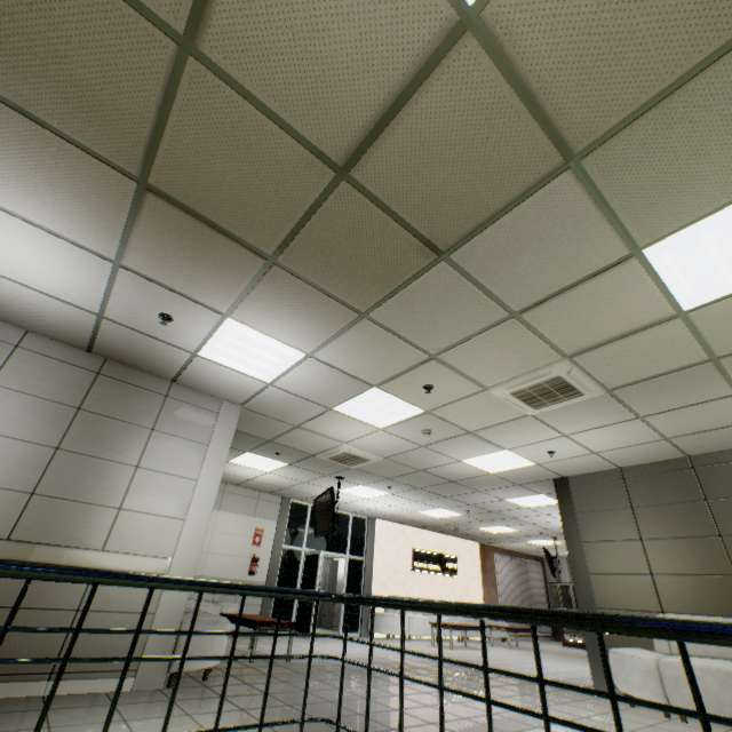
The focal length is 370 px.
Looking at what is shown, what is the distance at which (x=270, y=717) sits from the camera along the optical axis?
327cm

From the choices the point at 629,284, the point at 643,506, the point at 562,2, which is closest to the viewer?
the point at 562,2

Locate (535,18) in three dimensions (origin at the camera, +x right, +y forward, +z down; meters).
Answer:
(0.79, 1.70, -1.61)

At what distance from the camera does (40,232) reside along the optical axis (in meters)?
3.00

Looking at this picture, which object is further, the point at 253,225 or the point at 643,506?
the point at 643,506

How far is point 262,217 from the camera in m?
2.72

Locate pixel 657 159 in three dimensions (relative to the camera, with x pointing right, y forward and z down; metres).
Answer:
(1.73, 2.18, -1.23)

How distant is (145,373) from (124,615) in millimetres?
2786

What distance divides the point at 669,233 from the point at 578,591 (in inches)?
249

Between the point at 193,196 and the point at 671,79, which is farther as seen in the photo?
the point at 193,196

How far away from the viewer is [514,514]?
10.4 meters

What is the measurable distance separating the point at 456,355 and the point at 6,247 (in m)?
4.30

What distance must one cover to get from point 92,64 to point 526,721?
6.51 m

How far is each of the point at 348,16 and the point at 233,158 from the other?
3.41ft

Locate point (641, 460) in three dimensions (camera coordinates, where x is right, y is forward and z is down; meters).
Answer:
(4.69, 6.24, 1.61)

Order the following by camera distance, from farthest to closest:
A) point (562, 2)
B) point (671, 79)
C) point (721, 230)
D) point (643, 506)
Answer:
1. point (643, 506)
2. point (721, 230)
3. point (671, 79)
4. point (562, 2)

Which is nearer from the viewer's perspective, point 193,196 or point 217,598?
point 193,196

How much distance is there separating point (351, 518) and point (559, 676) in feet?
21.8

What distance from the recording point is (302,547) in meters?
10.6

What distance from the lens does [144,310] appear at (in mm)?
3771

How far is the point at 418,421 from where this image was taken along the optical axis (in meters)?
5.58

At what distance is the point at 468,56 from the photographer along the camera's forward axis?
6.02 ft

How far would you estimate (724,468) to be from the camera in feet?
18.2
